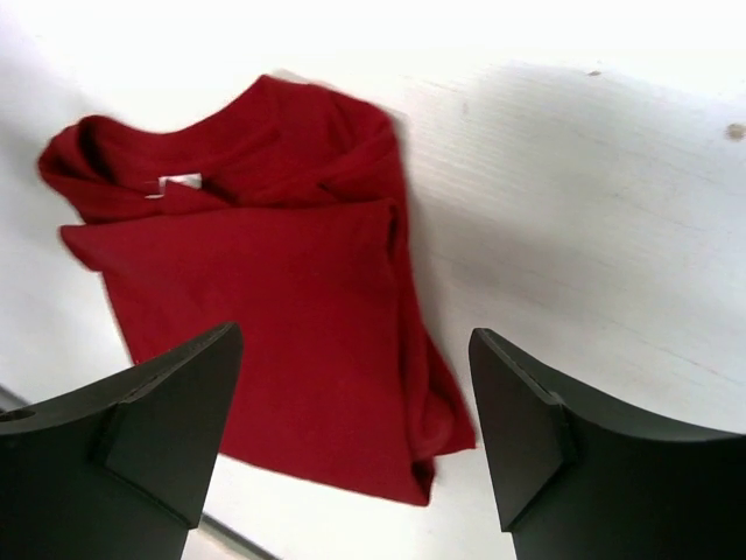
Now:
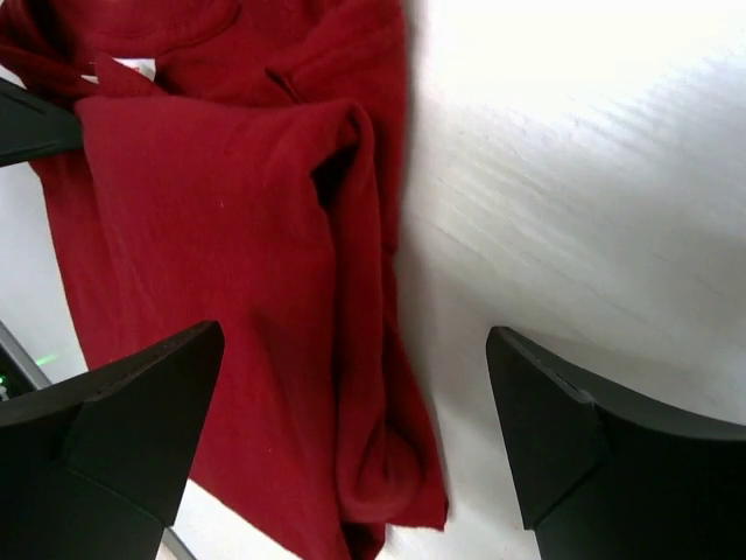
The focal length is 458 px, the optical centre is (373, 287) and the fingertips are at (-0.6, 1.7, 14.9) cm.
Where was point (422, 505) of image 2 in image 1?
[459, 434]
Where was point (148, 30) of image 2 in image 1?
[194, 156]
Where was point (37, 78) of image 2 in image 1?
[87, 198]
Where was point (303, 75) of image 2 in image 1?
[340, 181]
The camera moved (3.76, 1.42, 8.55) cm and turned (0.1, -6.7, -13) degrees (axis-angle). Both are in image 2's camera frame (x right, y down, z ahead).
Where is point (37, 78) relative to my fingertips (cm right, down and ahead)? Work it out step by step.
In image 1: (87, 198)
Lens distortion: small
Without the rotation = (87, 198) rotated by (-0.1, 6.7, 13) degrees = (181, 152)
Parallax in x = 181 - 37 = 144 px
Pixels from centre = 181 - 373 = -192 px
Depth = (focal length * move right - pixels from centre * move ahead) / parallax = (458 * 3.76 - (-192) * 8.55) / 144 = (1722.08 - (-1641.6)) / 144 = 3363.68 / 144 = 23.4 cm
Right of the camera ~ -17.4 cm
Down from the camera ~ -10.7 cm
Offset = (right, down, depth) - fingertips = (-17.4, -10.7, 23.4) - (-0.6, 1.7, 14.9) = (-16.8, -12.4, 8.5) cm
If I closed now, would that point be between the fingertips? no
